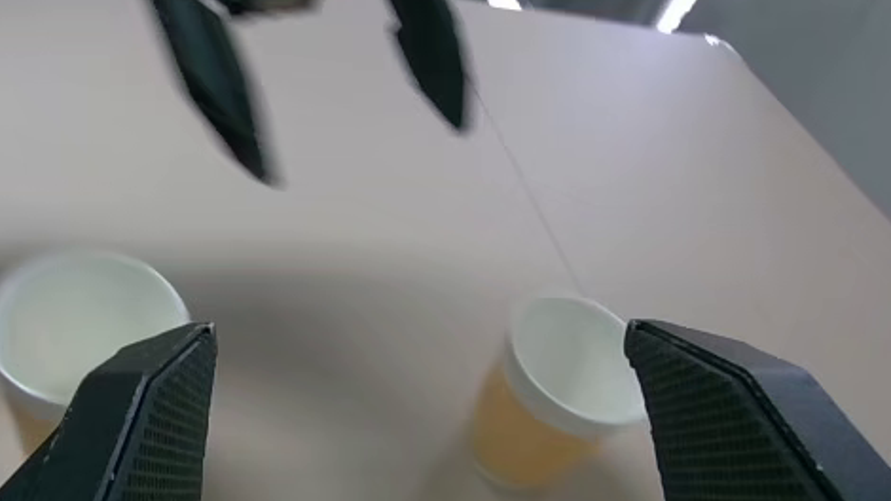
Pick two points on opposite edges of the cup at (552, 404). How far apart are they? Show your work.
Real span ≈ 8.2 cm
Edge pixels: (528, 302), (568, 468)
Span in pixels = √((568 − 528)² + (468 − 302)²) = 171 px
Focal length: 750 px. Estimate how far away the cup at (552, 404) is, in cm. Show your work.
Depth = focal length × real span / span in pixels = 750 × 8.2 / 171 = 36.0 cm
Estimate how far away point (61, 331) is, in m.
0.306
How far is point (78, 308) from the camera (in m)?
0.306
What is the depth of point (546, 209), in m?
0.547
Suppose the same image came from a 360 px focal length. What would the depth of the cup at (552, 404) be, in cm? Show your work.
Depth = focal length × real span / span in pixels = 360 × 8.2 / 171 = 17.3 cm
